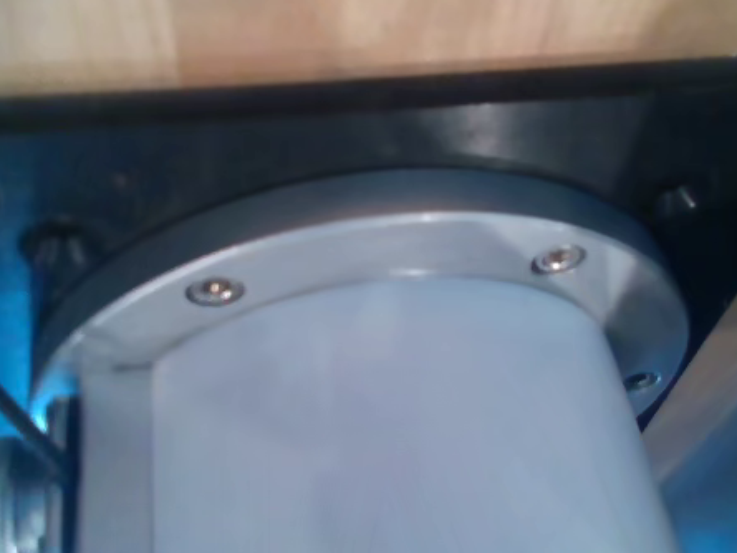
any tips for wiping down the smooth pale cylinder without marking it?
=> use a soft, clean cloth and wipe gently so you don't scratch the surface.
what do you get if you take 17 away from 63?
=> 63 minus 17 is 46.
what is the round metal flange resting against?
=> it's against a dark, shiny flat surface.
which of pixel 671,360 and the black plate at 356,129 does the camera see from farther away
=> Pixel 671,360
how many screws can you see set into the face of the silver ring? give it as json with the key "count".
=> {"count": 3}
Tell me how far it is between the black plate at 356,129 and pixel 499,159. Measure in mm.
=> 24 mm
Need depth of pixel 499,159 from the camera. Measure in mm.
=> 150 mm
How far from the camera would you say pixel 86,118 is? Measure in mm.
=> 133 mm
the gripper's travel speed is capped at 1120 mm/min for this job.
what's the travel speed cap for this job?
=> the travel speed is capped at 1120 mm/min.
